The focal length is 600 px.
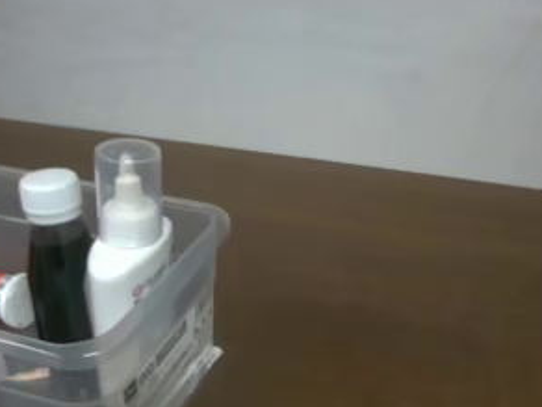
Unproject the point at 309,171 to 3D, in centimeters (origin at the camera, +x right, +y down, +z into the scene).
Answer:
(4.0, -3.2, 62.8)

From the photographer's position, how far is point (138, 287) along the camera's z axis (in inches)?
11.36

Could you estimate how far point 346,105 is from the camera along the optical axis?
0.626 m

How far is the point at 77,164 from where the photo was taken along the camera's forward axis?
0.640 metres

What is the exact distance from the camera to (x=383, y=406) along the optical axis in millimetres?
333

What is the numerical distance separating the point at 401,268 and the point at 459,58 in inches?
9.15

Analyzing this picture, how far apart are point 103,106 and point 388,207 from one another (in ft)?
1.206

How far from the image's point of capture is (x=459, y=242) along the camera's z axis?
1.628ft

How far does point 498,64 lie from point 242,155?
27.9 centimetres

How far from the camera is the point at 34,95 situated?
74.7 cm

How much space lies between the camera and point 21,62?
0.732 m

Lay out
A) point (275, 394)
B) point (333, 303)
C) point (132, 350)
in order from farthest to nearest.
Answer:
point (333, 303) → point (275, 394) → point (132, 350)

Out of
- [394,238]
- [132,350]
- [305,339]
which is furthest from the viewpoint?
[394,238]

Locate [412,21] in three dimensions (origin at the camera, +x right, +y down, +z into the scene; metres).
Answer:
(0.136, -0.173, 0.572)

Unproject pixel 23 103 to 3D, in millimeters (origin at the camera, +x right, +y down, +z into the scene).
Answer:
(-303, -123, 756)

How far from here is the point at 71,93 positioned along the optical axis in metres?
0.728

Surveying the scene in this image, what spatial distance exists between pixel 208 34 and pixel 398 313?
1.231 feet

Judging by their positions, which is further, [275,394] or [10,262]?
[10,262]

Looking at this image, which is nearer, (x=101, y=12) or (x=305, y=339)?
(x=305, y=339)

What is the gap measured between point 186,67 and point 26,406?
1.535 ft

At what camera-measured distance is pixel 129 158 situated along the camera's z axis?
295mm

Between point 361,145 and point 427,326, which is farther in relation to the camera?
point 361,145
